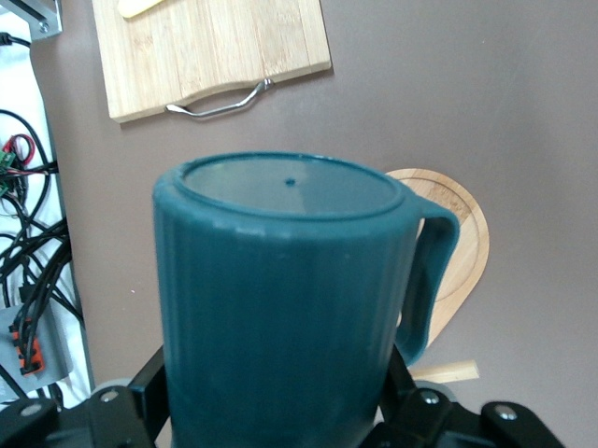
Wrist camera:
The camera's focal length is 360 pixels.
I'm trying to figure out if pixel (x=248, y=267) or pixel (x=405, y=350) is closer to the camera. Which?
pixel (x=248, y=267)

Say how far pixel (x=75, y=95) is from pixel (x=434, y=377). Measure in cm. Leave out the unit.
45.5

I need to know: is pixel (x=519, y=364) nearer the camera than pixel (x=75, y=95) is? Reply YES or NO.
YES

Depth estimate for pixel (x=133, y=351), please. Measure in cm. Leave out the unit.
39.1

